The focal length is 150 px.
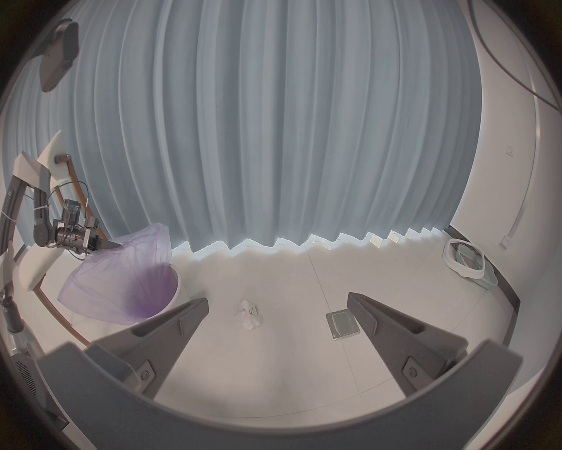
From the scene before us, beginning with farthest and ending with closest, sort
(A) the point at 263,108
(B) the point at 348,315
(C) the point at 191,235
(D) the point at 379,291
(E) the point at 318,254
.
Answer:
(E) the point at 318,254 > (C) the point at 191,235 > (D) the point at 379,291 > (B) the point at 348,315 > (A) the point at 263,108

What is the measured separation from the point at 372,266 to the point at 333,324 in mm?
427

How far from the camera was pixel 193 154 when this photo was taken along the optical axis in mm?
580

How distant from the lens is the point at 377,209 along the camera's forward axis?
79.3cm

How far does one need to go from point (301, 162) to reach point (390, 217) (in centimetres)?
67.0

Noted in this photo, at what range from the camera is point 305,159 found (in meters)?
0.625

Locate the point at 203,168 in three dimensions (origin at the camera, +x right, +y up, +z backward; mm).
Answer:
(-362, 276, -640)

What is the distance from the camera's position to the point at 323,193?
2.473 feet

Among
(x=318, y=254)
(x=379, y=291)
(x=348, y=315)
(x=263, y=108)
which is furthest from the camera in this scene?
(x=318, y=254)

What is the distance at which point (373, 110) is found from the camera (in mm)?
509

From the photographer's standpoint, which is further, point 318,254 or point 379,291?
point 318,254

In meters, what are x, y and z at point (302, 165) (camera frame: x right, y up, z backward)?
(0.099, 0.273, -0.644)

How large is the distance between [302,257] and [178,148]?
2.637ft

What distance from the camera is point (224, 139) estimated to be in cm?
53.5

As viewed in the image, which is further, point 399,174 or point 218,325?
point 399,174

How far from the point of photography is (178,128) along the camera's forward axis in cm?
47.8

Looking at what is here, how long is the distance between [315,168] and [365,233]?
1.778 feet

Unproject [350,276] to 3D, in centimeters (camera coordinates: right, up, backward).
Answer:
(35.6, -25.1, -71.0)

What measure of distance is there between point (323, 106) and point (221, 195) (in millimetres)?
572

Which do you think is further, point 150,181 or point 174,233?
point 174,233

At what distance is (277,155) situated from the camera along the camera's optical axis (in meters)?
0.599

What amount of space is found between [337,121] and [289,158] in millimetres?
274

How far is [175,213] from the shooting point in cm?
73.7
